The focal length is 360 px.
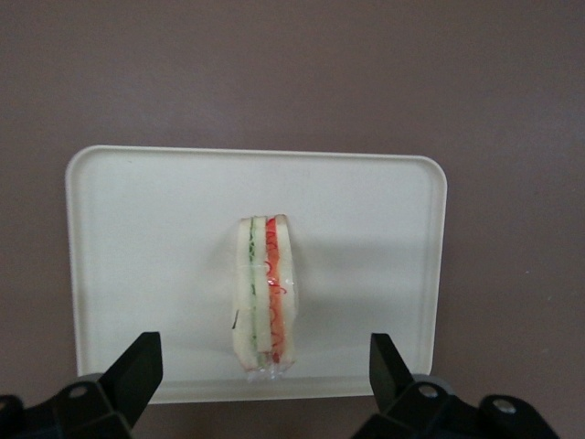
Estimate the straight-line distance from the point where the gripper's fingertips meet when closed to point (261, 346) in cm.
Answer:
13.1

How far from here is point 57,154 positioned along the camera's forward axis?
1.109 ft

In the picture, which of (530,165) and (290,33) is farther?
(530,165)

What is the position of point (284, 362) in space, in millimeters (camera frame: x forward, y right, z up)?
(290, -8, -113)

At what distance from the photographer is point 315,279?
1.244ft

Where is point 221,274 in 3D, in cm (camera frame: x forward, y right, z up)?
(36.7, -7.6, -5.2)

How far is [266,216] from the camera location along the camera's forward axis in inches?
14.34

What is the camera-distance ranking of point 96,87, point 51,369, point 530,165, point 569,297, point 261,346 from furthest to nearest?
point 569,297 → point 530,165 → point 51,369 → point 96,87 → point 261,346

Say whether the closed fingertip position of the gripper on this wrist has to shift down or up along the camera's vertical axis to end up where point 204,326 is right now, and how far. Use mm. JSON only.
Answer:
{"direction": "down", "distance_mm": 55}

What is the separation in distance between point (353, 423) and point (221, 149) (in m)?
0.34

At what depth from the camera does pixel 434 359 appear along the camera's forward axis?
40.9 cm

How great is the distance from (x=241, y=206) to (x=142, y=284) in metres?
0.13

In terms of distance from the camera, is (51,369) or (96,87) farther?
(51,369)

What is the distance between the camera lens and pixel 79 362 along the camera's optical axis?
1.192 ft

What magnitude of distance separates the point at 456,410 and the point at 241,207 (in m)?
0.29

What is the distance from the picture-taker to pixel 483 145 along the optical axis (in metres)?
0.38

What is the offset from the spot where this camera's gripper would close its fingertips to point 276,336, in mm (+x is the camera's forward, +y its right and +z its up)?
(124, -3, -38)

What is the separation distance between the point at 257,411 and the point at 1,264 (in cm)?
30.3

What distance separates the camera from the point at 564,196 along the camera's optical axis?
399mm

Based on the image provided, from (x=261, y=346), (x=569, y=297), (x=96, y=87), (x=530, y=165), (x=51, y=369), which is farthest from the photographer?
(x=569, y=297)

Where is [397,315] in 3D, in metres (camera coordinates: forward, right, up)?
(0.395, 0.114, -0.102)

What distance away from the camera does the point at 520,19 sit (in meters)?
0.37

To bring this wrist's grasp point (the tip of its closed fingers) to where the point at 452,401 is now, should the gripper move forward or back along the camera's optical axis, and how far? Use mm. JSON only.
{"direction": "back", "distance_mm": 62}

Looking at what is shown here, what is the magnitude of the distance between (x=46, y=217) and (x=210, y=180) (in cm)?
16.4

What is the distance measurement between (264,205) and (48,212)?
210mm

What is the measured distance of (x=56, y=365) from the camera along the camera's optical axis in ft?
1.20
